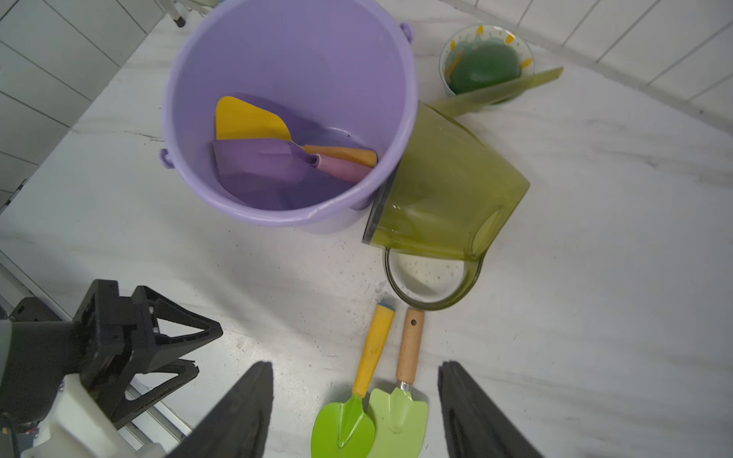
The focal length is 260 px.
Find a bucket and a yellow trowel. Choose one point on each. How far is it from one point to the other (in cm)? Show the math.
Bucket: at (317, 52), depth: about 28.2 cm
Yellow trowel: at (245, 119), depth: about 27.9 cm
Offset across the image: about 10.5 cm
Depth offset = 28.2 - 27.9 = 0.3 cm
Straight-line distance = sqrt(offset across the image^2 + depth offset^2) = sqrt(10.5^2 + 0.3^2) = 10.5 cm
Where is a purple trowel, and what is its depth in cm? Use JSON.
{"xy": [258, 160], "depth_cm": 25.0}
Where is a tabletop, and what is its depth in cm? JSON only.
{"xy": [594, 277], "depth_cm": 33.6}
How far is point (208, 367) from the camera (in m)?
0.34
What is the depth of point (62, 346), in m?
0.16
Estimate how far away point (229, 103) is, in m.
0.27
